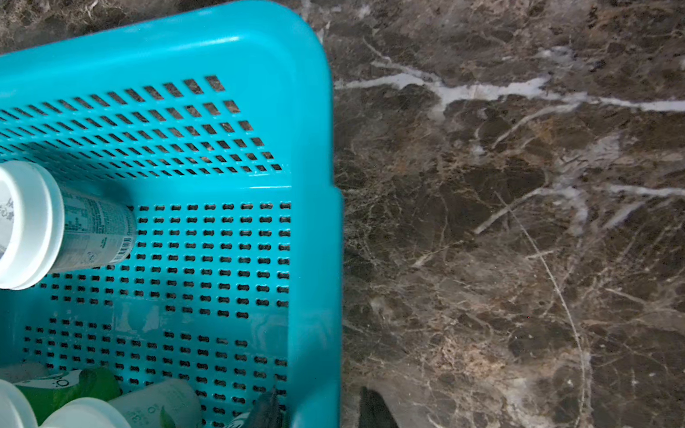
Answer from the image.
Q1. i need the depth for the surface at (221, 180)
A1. 20.5 centimetres, roughly.

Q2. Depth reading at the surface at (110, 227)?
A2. Its depth is about 19.8 centimetres.

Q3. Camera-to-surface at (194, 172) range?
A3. It's about 20.0 centimetres away.

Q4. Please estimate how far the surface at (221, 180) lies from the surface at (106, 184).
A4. Approximately 9.6 centimetres.

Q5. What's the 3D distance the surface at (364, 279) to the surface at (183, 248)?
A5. It's about 13.8 centimetres.

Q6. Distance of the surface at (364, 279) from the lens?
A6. Approximately 19.2 centimetres.

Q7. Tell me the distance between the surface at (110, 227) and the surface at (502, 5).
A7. I get 29.2 centimetres.

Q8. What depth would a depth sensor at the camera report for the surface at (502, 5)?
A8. Looks like 19.8 centimetres.

